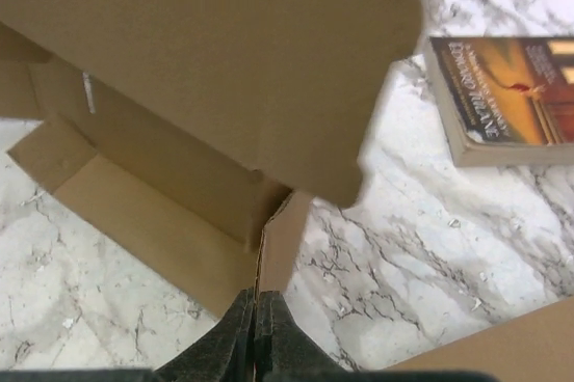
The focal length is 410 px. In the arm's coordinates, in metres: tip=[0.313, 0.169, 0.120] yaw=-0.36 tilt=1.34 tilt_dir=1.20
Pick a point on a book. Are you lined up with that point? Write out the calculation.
Book: at (523, 100)
Going straight down, the gripper lands at: (260, 357)
Error right in the picture ~ 0.203 m
Error up in the picture ~ 0.188 m
Picture right, in the arm's axes = (cos(yaw), sin(yaw)) = (cos(-0.36), sin(-0.36)) = (0.936, -0.352)
Picture up, in the arm's axes = (-sin(yaw), cos(yaw)) = (0.352, 0.936)
Move = error right * picture right + error up * picture up = 0.203 * (0.936, -0.352) + 0.188 * (0.352, 0.936) = (0.256, 0.105) m
Goal = tip + move = (0.313, 0.169) + (0.256, 0.105) = (0.569, 0.274) m
Length of the move = sqrt(0.256**2 + 0.105**2) = 0.277 m
Lined up (within 0.02 m)? 0.277 >= 0.02, so no
